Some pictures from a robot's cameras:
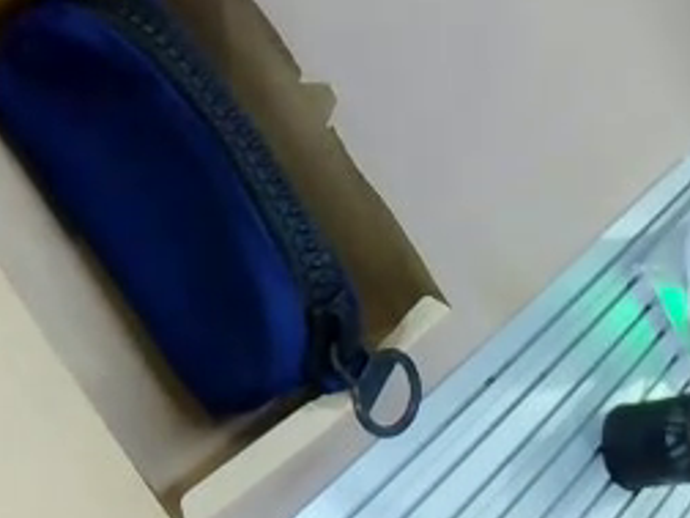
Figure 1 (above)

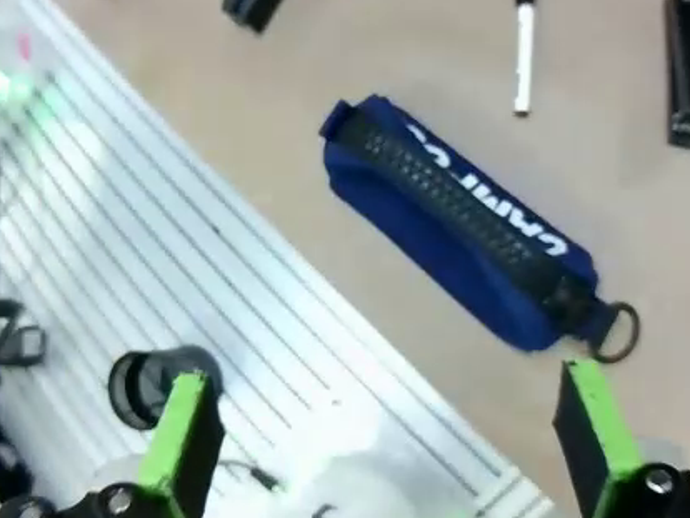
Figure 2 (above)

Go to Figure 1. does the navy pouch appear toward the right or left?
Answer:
left
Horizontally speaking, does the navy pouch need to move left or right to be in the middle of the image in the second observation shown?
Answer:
left
